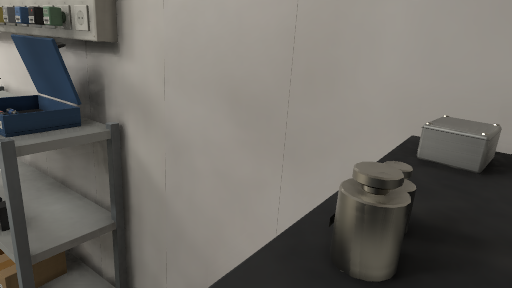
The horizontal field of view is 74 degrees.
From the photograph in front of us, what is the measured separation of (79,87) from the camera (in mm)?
1278

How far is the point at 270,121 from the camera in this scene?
796mm

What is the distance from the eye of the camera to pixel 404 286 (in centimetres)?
19.2

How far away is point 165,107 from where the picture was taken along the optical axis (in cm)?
100.8

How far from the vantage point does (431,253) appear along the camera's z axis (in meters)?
0.225

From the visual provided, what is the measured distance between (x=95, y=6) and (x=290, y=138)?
70.9cm

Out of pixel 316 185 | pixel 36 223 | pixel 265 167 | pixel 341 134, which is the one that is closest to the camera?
pixel 341 134

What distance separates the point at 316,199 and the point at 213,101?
1.188ft

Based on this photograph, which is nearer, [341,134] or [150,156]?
[341,134]

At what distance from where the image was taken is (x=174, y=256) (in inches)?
44.41

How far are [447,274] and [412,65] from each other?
18.63 inches

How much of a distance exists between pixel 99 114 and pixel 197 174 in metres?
0.505

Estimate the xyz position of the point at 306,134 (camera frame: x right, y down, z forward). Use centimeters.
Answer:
(11.0, -2.1, 74.7)

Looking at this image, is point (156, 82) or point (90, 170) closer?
point (156, 82)

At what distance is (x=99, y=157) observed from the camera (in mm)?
1291

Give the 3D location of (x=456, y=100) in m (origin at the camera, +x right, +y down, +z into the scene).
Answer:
(0.332, -0.072, 0.567)

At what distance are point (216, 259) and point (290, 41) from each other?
651 mm

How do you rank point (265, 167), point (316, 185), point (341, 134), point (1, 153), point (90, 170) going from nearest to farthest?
point (341, 134) → point (316, 185) → point (265, 167) → point (1, 153) → point (90, 170)

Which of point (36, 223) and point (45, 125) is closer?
point (45, 125)

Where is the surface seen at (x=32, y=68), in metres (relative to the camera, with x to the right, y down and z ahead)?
(-0.789, -0.266, 1.209)

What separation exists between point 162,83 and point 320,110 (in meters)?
0.505

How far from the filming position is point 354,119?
2.219ft

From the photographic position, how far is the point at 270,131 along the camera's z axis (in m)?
0.802
